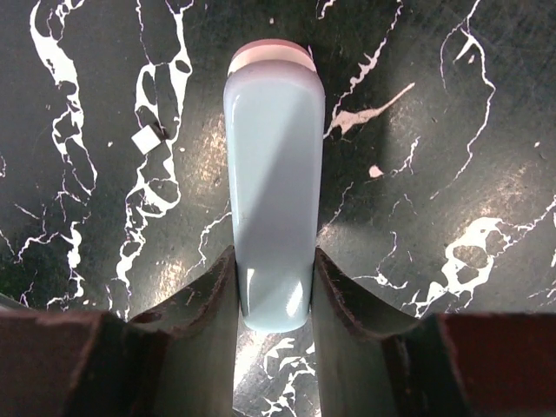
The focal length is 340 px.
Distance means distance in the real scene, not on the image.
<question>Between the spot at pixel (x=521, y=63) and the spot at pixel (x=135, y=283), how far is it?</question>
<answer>22.1 cm</answer>
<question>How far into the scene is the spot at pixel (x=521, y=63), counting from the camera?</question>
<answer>12.6 cm</answer>
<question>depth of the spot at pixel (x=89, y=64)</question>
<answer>15.7 cm</answer>
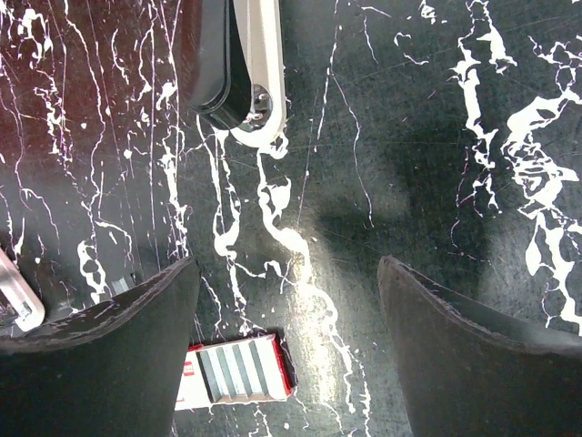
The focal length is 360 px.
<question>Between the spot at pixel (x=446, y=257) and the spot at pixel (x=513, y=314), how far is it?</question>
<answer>4.3 cm</answer>
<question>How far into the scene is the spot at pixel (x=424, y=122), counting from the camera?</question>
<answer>18.6 cm</answer>
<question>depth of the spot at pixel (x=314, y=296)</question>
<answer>21.6 cm</answer>
